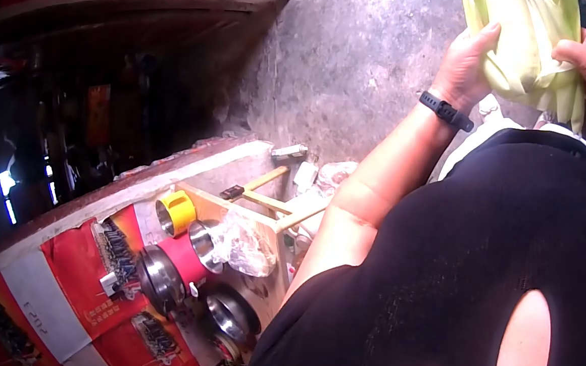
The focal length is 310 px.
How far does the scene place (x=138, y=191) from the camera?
1.257 metres

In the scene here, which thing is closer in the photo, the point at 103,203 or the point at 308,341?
the point at 308,341

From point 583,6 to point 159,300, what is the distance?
66.69 inches

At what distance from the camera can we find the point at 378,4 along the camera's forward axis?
116.9 cm

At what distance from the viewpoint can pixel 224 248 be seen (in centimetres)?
100.8

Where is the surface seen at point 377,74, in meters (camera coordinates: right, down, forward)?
(0.356, -0.484, 1.279)

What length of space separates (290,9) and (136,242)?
4.384 ft

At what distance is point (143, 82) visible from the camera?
8.218 feet

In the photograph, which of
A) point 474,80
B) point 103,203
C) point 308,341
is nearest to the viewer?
point 308,341

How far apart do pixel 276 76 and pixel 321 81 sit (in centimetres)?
31.3

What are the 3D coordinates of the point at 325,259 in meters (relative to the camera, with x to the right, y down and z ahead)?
(0.029, 0.074, 0.293)

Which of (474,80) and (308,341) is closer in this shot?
(308,341)

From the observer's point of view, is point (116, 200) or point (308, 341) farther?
point (116, 200)

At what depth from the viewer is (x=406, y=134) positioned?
0.337 m

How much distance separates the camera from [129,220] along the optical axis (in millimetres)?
1197

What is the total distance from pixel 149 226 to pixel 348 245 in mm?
1201

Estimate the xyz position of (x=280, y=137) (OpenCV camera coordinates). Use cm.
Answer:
(-7.4, -25.9, 178.0)

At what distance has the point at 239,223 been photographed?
1.018m

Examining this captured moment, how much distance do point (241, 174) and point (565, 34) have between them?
5.025 feet

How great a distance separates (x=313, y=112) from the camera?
1580 millimetres

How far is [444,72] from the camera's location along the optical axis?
310mm

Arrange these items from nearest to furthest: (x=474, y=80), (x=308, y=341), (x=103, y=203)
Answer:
(x=308, y=341)
(x=474, y=80)
(x=103, y=203)

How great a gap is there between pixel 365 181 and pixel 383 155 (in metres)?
0.037
